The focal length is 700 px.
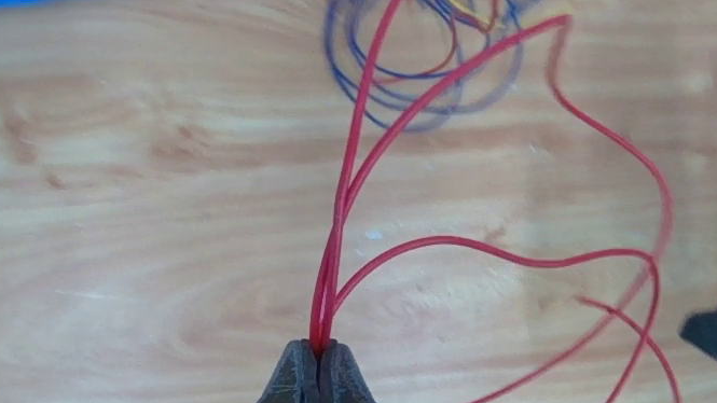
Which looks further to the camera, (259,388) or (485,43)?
(485,43)

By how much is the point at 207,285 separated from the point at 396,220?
119 mm

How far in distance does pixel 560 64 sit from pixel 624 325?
0.17 m

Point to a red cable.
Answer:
[345,200]

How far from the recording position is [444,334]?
1.404ft

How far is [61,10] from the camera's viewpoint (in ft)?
1.30

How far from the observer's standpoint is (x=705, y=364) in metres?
0.46

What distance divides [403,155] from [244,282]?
0.12m

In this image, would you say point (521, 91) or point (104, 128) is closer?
point (104, 128)

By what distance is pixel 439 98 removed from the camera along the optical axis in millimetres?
436

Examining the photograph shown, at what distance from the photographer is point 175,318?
0.40m

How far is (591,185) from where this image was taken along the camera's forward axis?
0.46m

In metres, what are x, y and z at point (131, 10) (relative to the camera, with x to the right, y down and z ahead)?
(-0.130, -0.108, 0.404)

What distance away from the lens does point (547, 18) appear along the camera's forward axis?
18.06 inches

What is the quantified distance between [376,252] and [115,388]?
0.563 ft

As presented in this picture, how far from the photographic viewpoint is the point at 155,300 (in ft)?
1.29

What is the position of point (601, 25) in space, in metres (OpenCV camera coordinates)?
(0.154, -0.111, 0.466)

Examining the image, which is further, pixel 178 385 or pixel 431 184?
pixel 431 184
